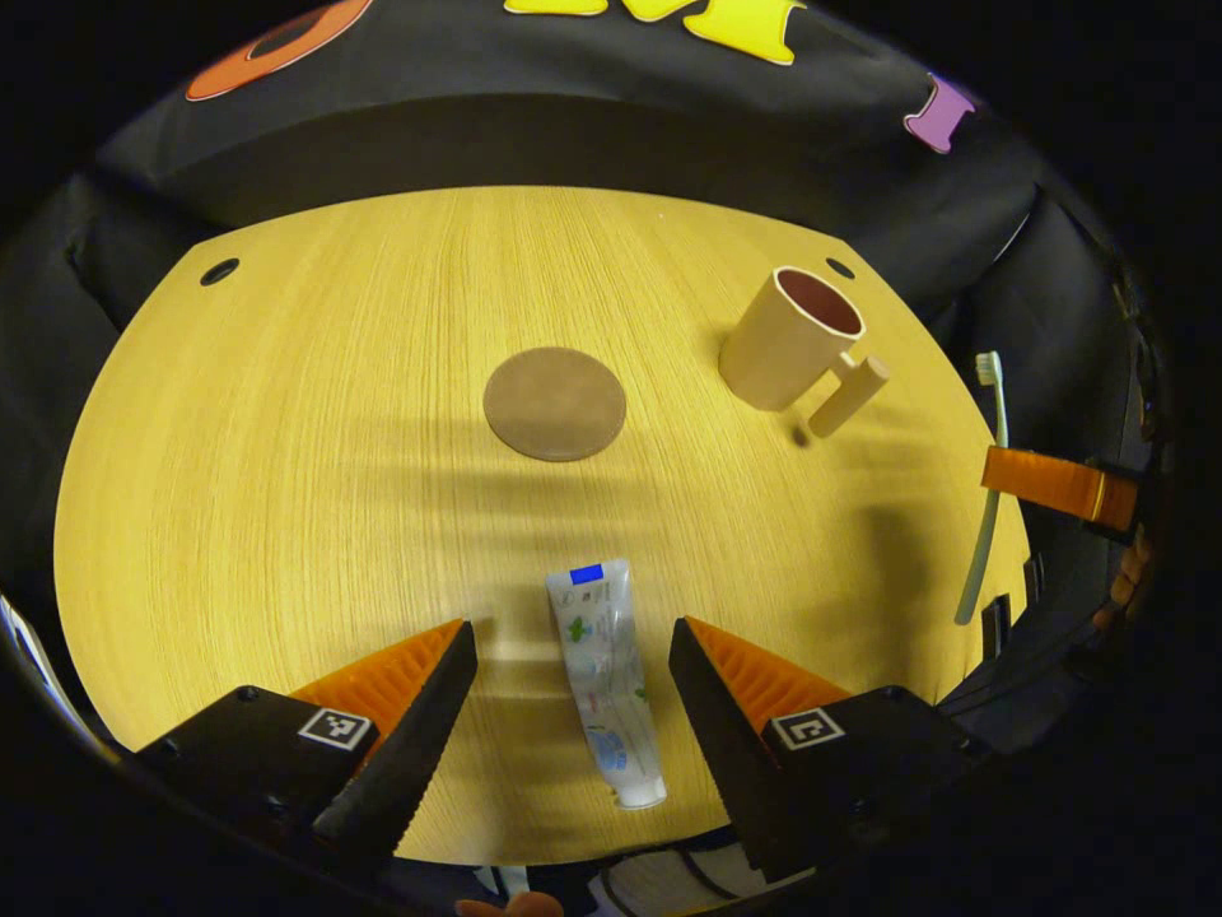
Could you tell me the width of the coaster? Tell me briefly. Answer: The width across the coaster works out to 9 cm.
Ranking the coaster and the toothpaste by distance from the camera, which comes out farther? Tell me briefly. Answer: Comparing the coaster with the toothpaste, the object at greater depth is the coaster.
